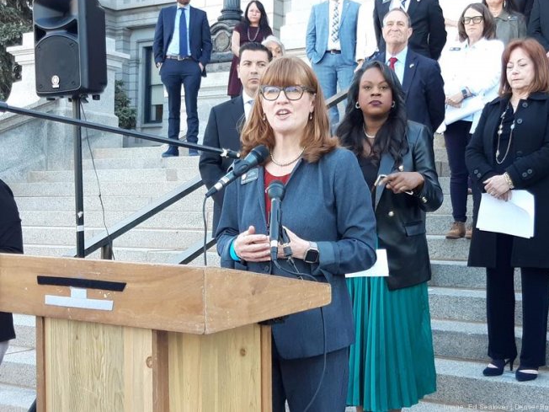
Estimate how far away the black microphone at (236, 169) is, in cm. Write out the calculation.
Edge pixels: (205, 195), (268, 151)
Physical size parallel to the image plane ≈ 26.8 cm
Size in pixels = √((268 − 205)² + (195 − 151)²) = 77 px
Focal length ≈ 770 px
Distance = focal length × physical size ÷ size in pixels = 770 × 26.8 ÷ 77 = 268.0 cm
